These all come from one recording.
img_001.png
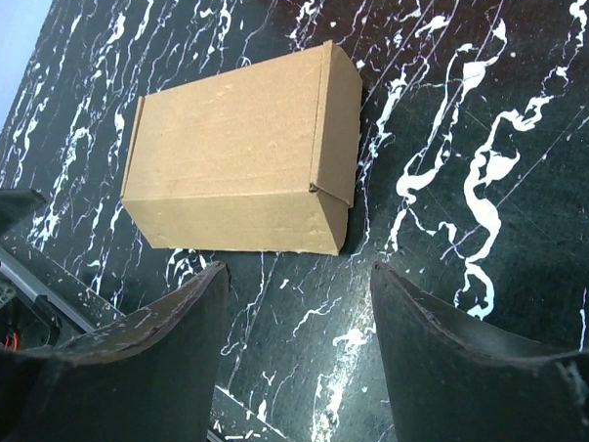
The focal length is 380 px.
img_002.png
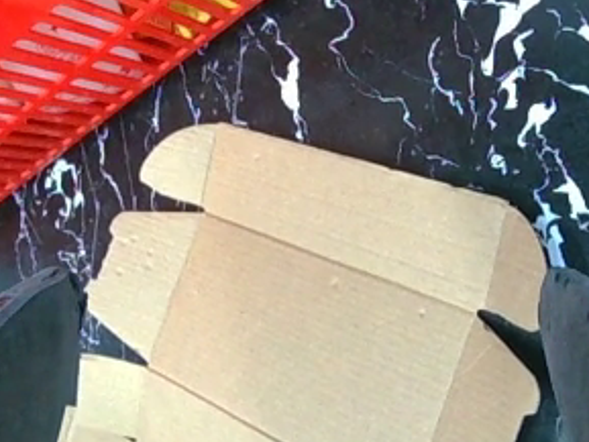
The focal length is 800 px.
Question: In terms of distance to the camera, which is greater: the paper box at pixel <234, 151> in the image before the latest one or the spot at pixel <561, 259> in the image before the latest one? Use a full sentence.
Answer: Looking at the paper box at pixel <234, 151> in the image before the latest one and the spot at pixel <561, 259> in the image before the latest one, the one further back is the paper box at pixel <234, 151> in the image before the latest one.

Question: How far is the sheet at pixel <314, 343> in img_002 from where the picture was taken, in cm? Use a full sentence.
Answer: The sheet at pixel <314, 343> in img_002 is at a depth of 39.4 centimetres.

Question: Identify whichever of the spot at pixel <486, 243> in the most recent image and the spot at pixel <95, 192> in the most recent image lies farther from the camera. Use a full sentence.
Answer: For the spot at pixel <486, 243> in the most recent image versus the spot at pixel <95, 192> in the most recent image, the deeper object is the spot at pixel <95, 192> in the most recent image.

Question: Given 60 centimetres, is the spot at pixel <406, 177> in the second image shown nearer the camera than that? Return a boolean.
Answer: True

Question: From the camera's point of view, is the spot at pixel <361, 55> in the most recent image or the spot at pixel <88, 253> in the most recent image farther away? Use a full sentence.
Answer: For the spot at pixel <88, 253> in the most recent image versus the spot at pixel <361, 55> in the most recent image, the deeper object is the spot at pixel <88, 253> in the most recent image.

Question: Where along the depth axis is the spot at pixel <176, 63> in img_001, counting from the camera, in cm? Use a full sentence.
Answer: Seen from the camera, the spot at pixel <176, 63> in img_001 lies at a depth of 39.8 centimetres.

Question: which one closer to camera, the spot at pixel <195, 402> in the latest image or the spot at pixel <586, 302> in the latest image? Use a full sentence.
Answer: Of the spot at pixel <195, 402> in the latest image and the spot at pixel <586, 302> in the latest image, nearest the camera position is the spot at pixel <586, 302> in the latest image.

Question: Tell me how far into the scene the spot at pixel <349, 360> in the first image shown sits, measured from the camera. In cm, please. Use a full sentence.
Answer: The z-distance from the camera to the spot at pixel <349, 360> in the first image shown is 23.1 centimetres.

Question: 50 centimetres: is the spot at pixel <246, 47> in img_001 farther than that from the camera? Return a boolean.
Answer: False

